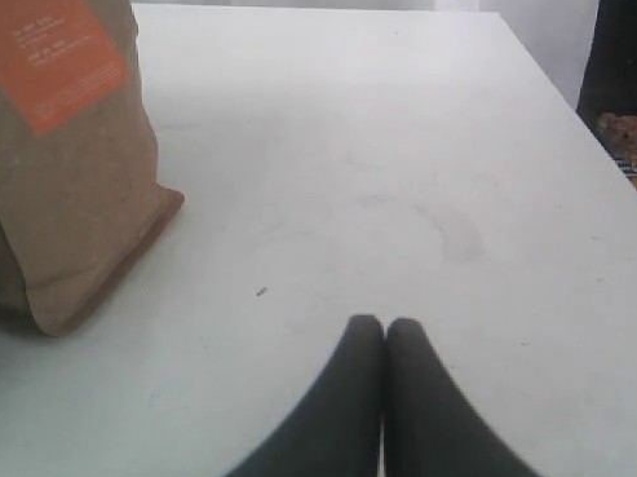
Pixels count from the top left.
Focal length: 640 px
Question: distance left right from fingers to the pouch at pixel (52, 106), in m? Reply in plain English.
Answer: To line the gripper up with the pouch at pixel (52, 106), it needs to move 0.146 meters to the left.

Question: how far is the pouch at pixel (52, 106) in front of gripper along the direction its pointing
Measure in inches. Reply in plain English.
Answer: In the gripper's forward direction, the gap from the tips to the pouch at pixel (52, 106) measures 7.2 inches.

